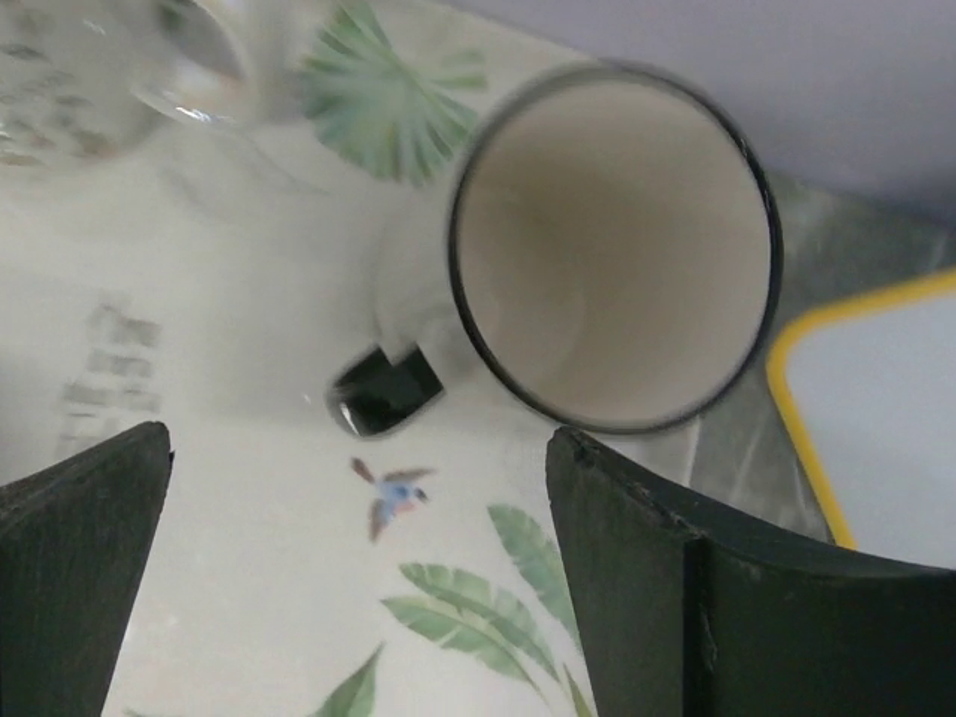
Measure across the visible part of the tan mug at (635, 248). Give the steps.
Real size ≈ 12.8 cm
Endpoints: (381, 252), (781, 247)
Size in pixels = √((781 − 381)² + (252 − 247)²) = 400 px
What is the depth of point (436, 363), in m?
0.243
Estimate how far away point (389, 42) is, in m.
0.241
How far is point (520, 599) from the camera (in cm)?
24.9
